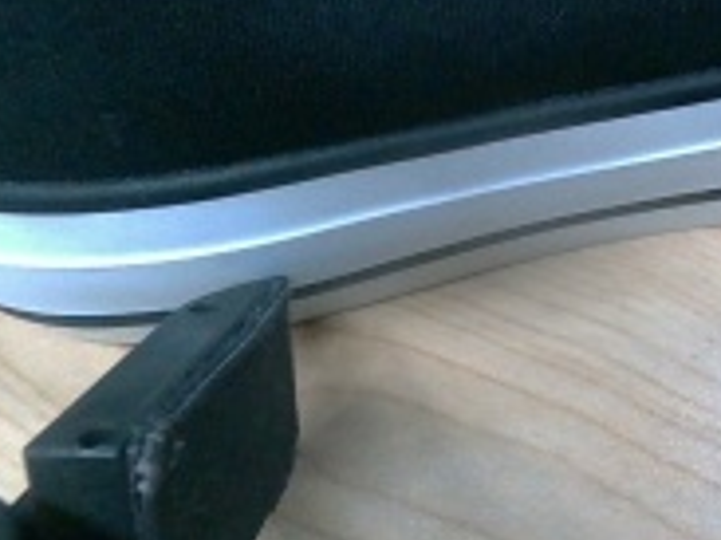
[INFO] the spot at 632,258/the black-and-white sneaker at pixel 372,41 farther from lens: The spot at 632,258.
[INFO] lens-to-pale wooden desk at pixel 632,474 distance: 0.099m.
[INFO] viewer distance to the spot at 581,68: 0.084m.
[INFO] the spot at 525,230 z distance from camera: 0.104m.
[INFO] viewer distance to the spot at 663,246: 0.113m.
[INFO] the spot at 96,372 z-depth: 0.117m.
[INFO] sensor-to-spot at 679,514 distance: 0.096m.
